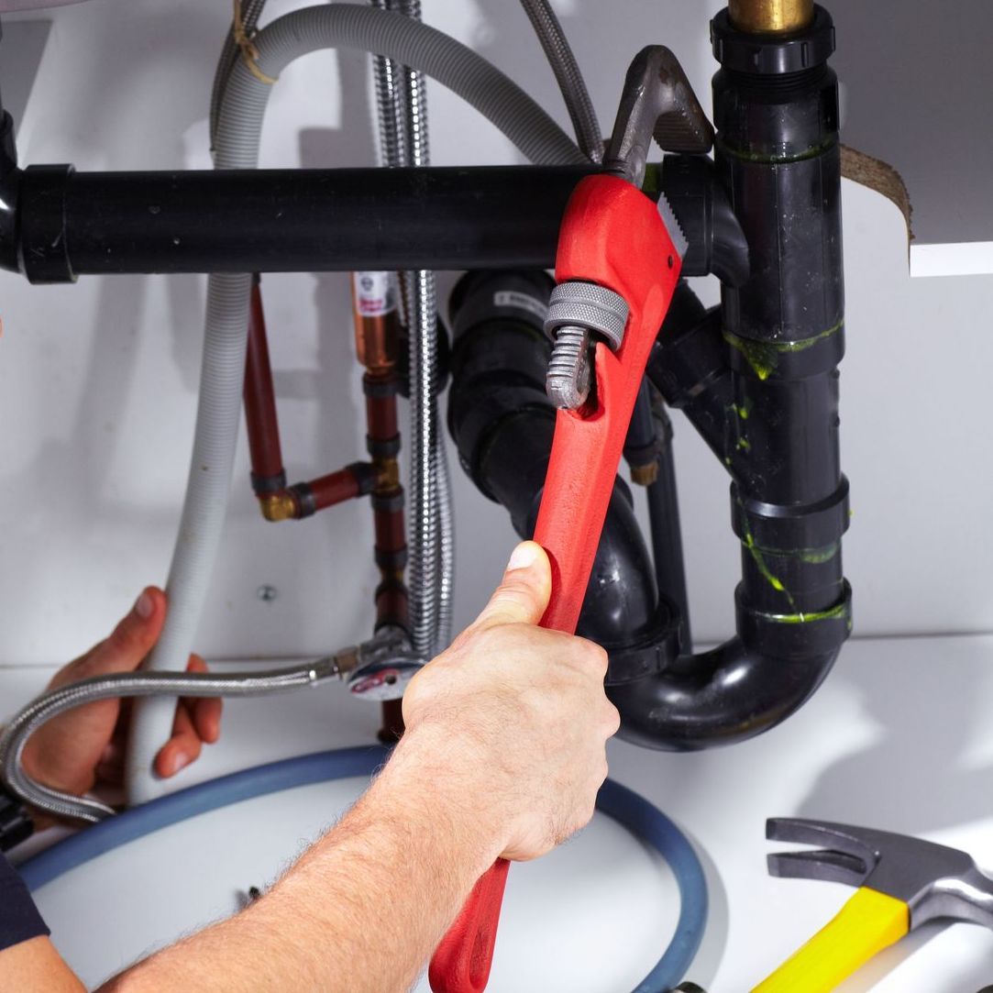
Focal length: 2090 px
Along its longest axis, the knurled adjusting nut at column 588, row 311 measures 1.1 in.
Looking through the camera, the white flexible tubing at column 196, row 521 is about 41.3 in away.
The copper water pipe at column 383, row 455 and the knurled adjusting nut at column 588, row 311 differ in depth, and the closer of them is the knurled adjusting nut.
